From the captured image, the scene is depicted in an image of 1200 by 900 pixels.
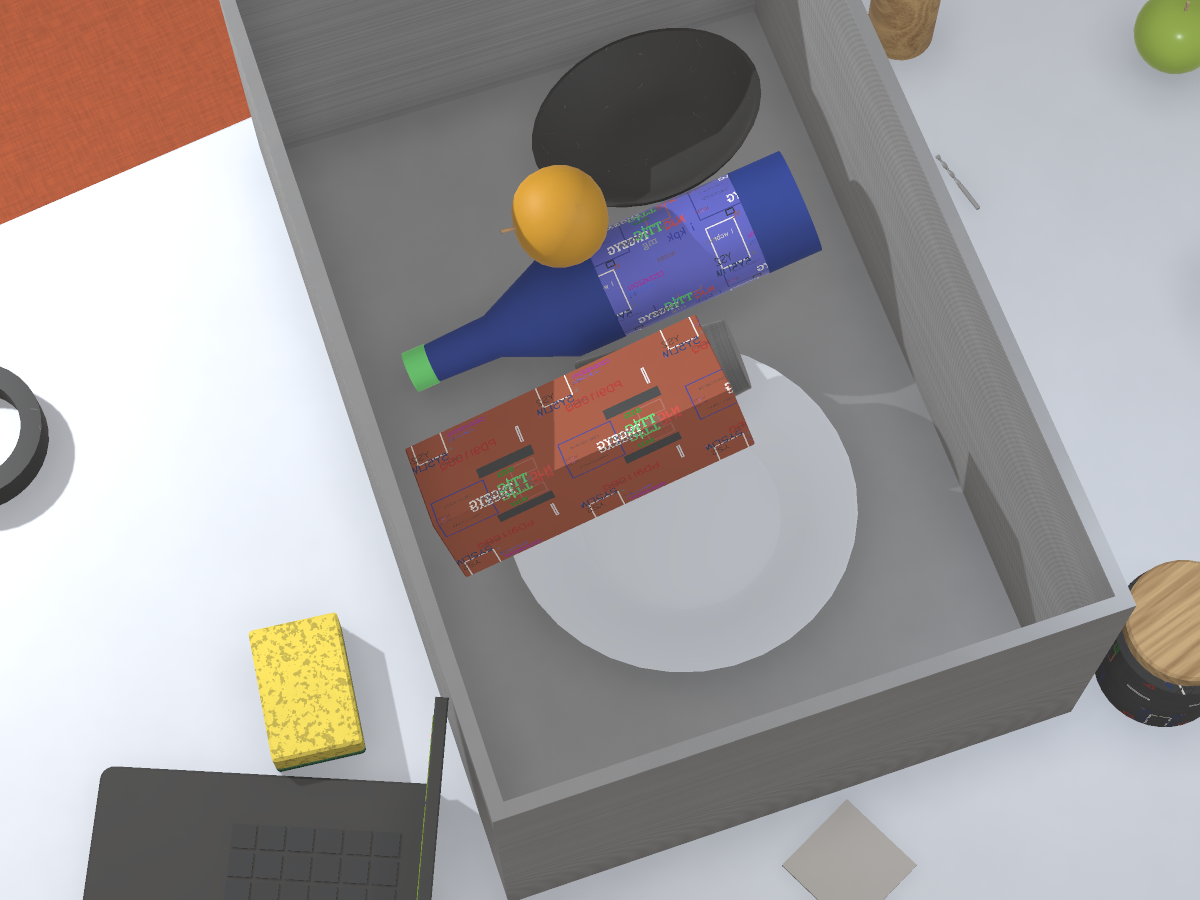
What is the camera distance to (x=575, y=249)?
1615 mm

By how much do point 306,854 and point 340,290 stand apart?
417 millimetres

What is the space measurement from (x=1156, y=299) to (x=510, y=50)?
50.6 cm

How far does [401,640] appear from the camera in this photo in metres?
1.636

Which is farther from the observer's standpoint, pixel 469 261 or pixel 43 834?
pixel 469 261

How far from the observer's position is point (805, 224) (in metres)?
1.644

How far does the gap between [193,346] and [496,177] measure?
0.840 ft

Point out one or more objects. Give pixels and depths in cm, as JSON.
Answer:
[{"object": "box", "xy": [579, 446], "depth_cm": 152.8}]

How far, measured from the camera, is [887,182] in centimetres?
161.4

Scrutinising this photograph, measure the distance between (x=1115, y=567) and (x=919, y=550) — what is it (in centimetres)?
25.1

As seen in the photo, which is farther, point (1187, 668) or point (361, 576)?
point (361, 576)

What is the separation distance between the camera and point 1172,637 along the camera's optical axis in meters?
1.528

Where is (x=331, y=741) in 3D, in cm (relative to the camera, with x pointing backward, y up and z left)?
(-158.1, -19.3, 17.8)

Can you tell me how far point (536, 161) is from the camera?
172.7 cm

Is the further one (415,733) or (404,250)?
(404,250)

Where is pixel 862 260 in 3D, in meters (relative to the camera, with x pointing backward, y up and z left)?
(-1.743, 0.138, -0.192)

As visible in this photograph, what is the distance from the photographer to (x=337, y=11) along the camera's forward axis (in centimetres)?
164.4

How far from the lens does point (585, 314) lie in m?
1.652
